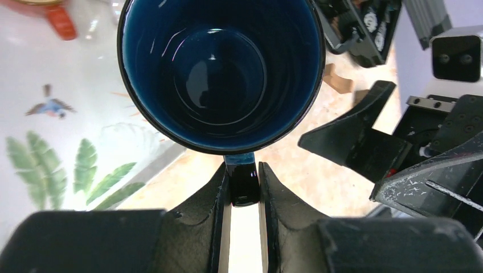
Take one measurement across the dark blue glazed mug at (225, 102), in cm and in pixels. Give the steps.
Actual size ~ 7.9 cm
Edge pixels: (134, 102), (312, 102)
Size in pixels = 312 - 134 = 178 px
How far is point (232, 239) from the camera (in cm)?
34.1
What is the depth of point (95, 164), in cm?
23.8
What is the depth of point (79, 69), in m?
0.229
